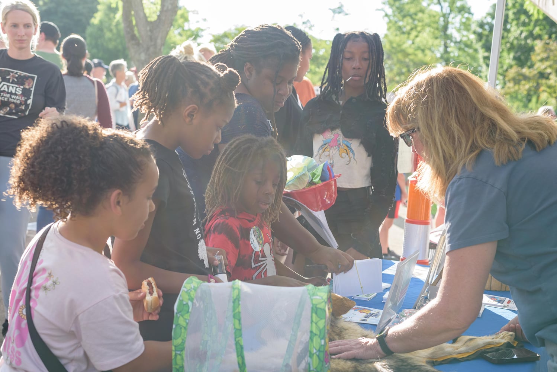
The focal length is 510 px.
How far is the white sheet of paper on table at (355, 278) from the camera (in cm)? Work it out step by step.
Opposite edges: (332, 277), (382, 277)
Real size ≈ 21.2 cm
Apparent size = 382 - 332 = 50 px
Distance from the camera = focal length · real size / apparent size = 510 · 21.2 / 50 = 216.2 cm
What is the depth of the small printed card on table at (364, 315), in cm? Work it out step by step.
Opposite edges: (342, 315), (379, 320)
Real size ≈ 14.9 cm
Apparent size = √((379 - 342)² + (320 - 315)²) = 37 px
Distance from the camera = focal length · real size / apparent size = 510 · 14.9 / 37 = 205.4 cm
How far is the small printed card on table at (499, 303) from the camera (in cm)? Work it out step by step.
Opposite edges: (482, 299), (515, 305)
Real size ≈ 15.3 cm
Apparent size = √((515 - 482)² + (305 - 299)²) = 34 px
Distance from the camera = focal length · real size / apparent size = 510 · 15.3 / 34 = 229.5 cm
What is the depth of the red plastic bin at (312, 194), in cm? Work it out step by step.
Opposite edges: (283, 195), (340, 175)
Real size ≈ 27.4 cm
Apparent size = √((340 - 283)² + (195 - 175)²) = 60 px
Distance from the camera = focal length · real size / apparent size = 510 · 27.4 / 60 = 232.9 cm
